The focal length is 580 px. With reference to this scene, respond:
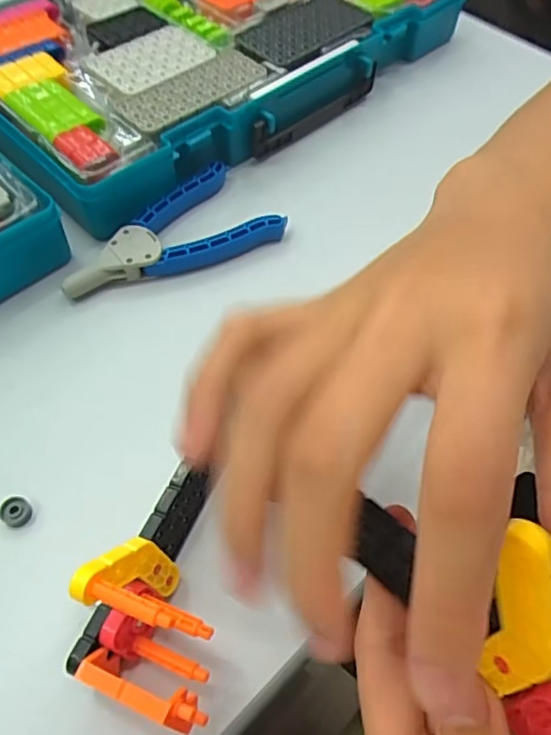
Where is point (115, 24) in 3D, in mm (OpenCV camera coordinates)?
(-112, -240, 404)

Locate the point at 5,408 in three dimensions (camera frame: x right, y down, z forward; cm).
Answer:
(-13.4, 2.0, 28.5)

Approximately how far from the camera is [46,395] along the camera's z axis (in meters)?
0.291

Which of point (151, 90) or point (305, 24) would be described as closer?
point (151, 90)

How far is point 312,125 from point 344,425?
33.0 cm

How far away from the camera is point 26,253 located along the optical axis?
31.4 centimetres

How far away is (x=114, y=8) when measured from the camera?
0.413 metres

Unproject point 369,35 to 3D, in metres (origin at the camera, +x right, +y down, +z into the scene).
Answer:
(0.066, -0.235, 0.408)

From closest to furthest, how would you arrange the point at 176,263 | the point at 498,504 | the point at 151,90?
the point at 498,504
the point at 176,263
the point at 151,90

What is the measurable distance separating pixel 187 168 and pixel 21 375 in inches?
6.24

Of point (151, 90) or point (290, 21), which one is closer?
point (151, 90)

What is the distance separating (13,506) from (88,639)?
76mm

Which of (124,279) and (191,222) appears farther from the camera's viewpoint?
(191,222)

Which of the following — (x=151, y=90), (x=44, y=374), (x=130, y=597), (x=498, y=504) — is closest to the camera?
(x=498, y=504)

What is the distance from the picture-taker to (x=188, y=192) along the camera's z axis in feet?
1.162

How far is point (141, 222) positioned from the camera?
1.108ft

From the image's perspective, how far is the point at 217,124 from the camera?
1.164 ft

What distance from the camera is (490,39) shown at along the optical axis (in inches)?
18.96

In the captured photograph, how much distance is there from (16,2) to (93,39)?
0.238 feet

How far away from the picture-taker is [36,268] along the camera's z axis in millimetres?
321

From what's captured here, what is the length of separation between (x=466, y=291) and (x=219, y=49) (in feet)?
1.081

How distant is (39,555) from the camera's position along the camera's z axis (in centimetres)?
25.1

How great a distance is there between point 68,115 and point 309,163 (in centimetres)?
15.7
